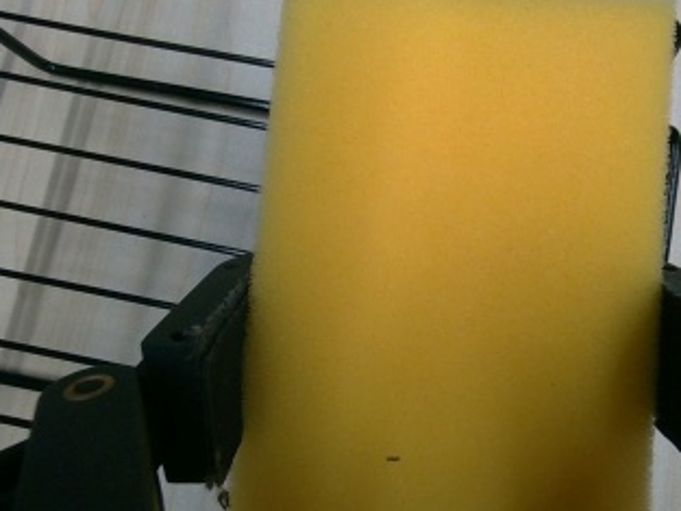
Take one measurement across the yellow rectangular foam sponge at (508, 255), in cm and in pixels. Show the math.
Real size: about 6.6 cm
Edge pixels: (259, 242), (659, 264)
Size in pixels = sqrt((659 - 259)^2 + (264 - 242)^2) = 401 px
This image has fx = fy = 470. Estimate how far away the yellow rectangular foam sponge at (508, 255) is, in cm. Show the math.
Depth = focal length * real size / size in pixels = 470 * 6.6 / 401 = 7.7 cm
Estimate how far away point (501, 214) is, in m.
0.07
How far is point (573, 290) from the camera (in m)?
0.07
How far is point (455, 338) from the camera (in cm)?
7.3
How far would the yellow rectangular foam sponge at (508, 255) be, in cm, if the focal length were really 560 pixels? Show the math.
Depth = focal length * real size / size in pixels = 560 * 6.6 / 401 = 9.2 cm
